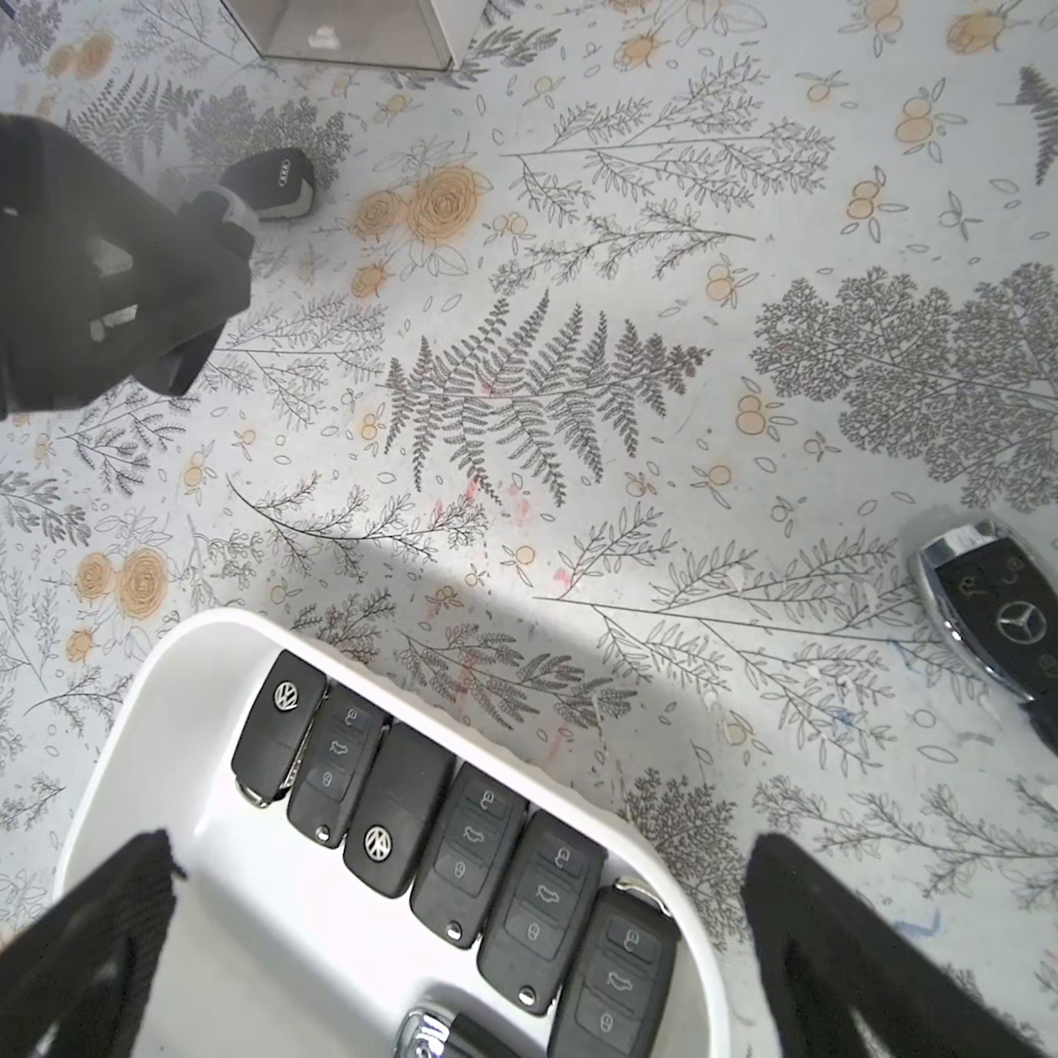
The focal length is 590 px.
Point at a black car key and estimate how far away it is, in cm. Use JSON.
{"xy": [546, 897], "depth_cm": 22.4}
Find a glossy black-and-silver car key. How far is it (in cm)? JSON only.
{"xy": [992, 604], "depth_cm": 19.8}
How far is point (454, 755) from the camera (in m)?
0.253
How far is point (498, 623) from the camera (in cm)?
27.1
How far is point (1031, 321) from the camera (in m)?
0.221
